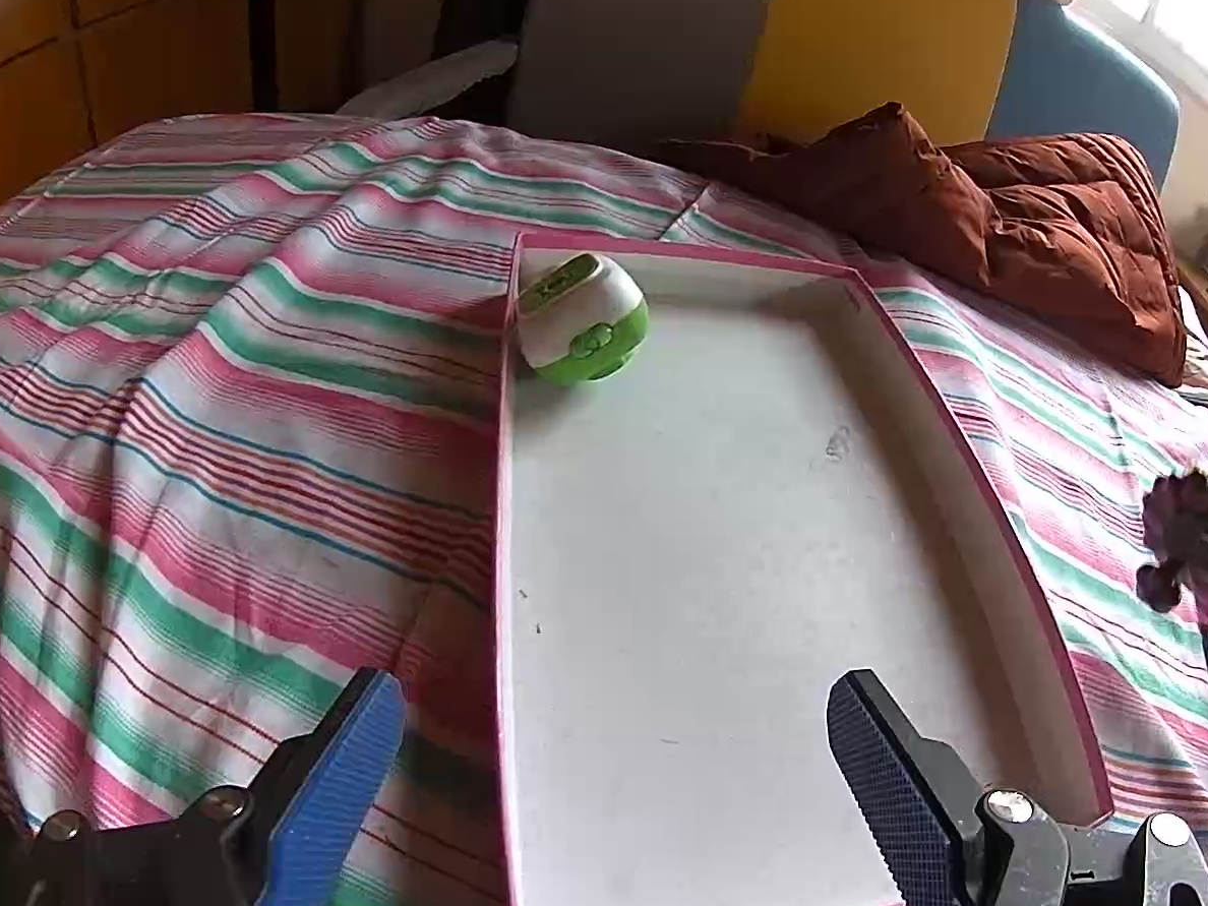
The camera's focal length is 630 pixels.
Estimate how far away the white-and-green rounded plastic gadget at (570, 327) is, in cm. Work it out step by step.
True span ~ 4.9 cm
Edges: (524, 355), (637, 289)
Apparent span = sqrt((637 - 524)**2 + (355 - 289)**2) = 131 px
Distance = focal length * true span / apparent span = 630 * 4.9 / 131 = 23.6 cm
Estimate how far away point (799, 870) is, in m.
0.15
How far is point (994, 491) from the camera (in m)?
0.21
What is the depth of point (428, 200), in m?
0.36
